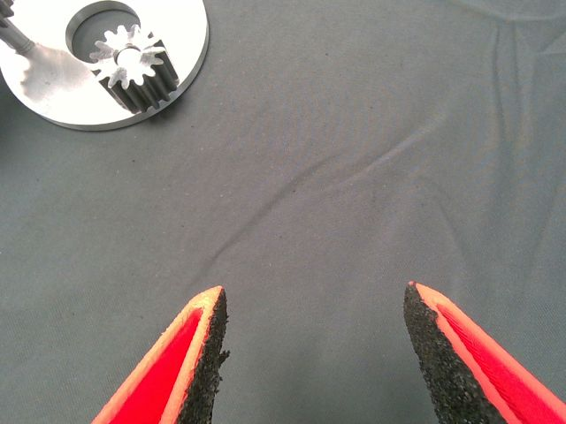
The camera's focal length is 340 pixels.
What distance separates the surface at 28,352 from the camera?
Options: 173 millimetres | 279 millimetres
173 millimetres
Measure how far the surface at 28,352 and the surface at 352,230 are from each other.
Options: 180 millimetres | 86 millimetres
180 millimetres
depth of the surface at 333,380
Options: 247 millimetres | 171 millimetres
171 millimetres
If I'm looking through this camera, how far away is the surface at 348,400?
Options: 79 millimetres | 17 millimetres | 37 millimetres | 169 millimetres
169 millimetres
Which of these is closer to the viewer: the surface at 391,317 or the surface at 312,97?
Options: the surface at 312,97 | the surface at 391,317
the surface at 391,317
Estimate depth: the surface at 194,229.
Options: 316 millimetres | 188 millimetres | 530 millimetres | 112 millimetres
188 millimetres
